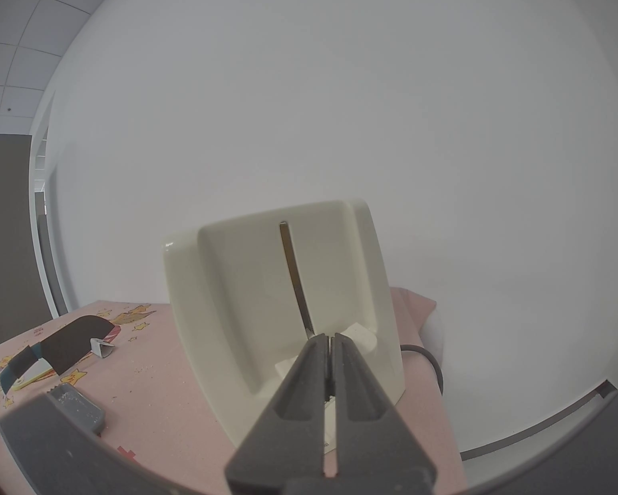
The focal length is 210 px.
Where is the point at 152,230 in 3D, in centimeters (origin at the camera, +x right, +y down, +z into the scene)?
(-42.5, -3.9, 49.1)

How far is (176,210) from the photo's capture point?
451 millimetres

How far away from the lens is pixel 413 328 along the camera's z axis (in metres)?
0.228

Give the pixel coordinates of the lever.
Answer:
(354, 334)

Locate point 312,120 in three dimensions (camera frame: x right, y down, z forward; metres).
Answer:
(0.002, -0.225, 0.329)

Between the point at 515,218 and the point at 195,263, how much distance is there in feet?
1.441

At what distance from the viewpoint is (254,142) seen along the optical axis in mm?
366

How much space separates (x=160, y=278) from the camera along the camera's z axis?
515 millimetres

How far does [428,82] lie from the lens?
255 mm

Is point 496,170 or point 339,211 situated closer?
point 339,211

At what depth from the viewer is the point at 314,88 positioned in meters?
0.316

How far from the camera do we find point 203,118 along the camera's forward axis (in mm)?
389

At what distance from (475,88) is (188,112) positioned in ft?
1.979

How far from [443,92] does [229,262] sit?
409 mm

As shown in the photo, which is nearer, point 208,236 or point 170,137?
point 208,236

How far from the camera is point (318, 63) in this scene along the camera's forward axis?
0.992ft

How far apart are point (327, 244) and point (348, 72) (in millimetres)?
368

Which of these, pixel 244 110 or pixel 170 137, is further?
pixel 170 137
